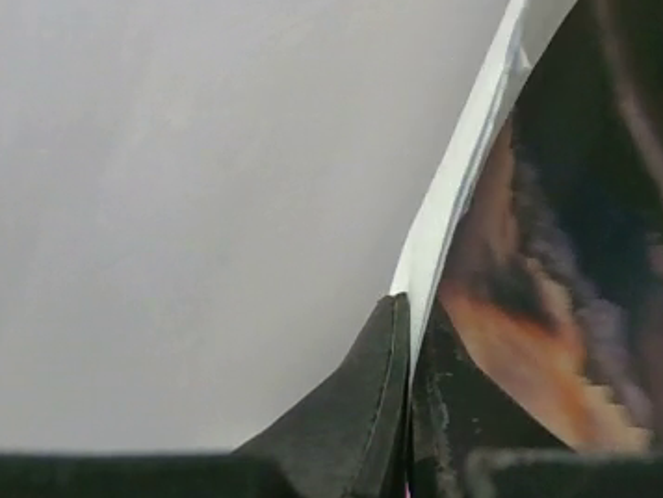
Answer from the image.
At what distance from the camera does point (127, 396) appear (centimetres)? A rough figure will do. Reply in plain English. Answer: Measured from the camera, point (127, 396) is 67 cm away.
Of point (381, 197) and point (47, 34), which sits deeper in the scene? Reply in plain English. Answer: For point (381, 197) versus point (47, 34), the deeper object is point (381, 197).
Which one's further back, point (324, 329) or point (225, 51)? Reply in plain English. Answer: Comparing how far point (324, 329) and point (225, 51) are from the camera, the farther is point (324, 329).
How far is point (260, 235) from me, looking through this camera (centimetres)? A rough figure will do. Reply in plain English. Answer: From the viewpoint of this photo, point (260, 235) is 68 cm away.
